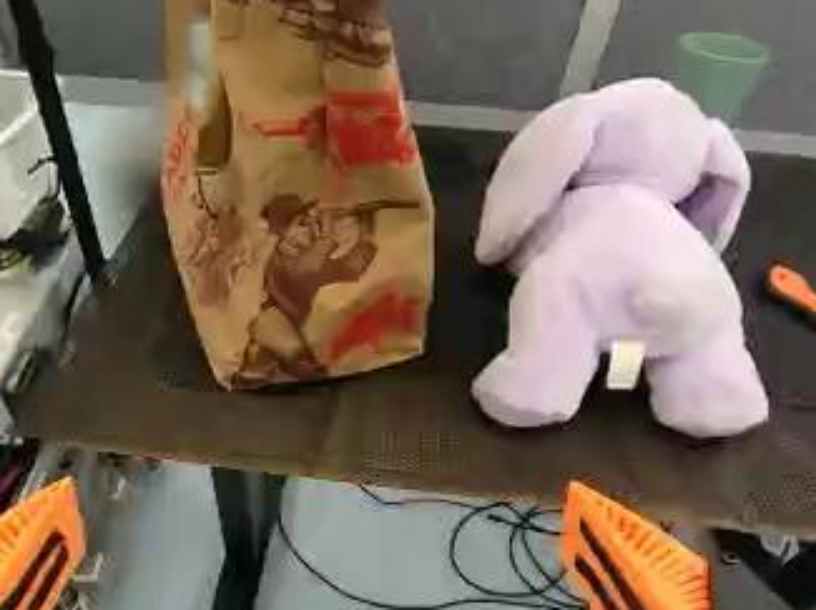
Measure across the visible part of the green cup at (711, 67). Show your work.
Real span ≈ 9.4 cm
Opposite edges: (676, 50), (752, 88)
Apparent span = √((752 − 676)² + (88 − 50)²) = 85 px
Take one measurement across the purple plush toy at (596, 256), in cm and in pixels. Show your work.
Real span ≈ 20.0 cm
Opposite edges: (475, 254), (721, 259)
Apparent span = √((721 − 475)² + (259 − 254)²) = 246 px
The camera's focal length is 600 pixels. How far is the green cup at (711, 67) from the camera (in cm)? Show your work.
Depth = focal length × real span ÷ apparent span = 600 × 9.4 ÷ 85 = 66.4 cm
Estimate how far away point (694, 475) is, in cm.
47.5
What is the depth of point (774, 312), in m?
0.615
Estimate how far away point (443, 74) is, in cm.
86.2
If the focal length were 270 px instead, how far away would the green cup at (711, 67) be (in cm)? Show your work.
Depth = focal length × real span ÷ apparent span = 270 × 9.4 ÷ 85 = 29.9 cm
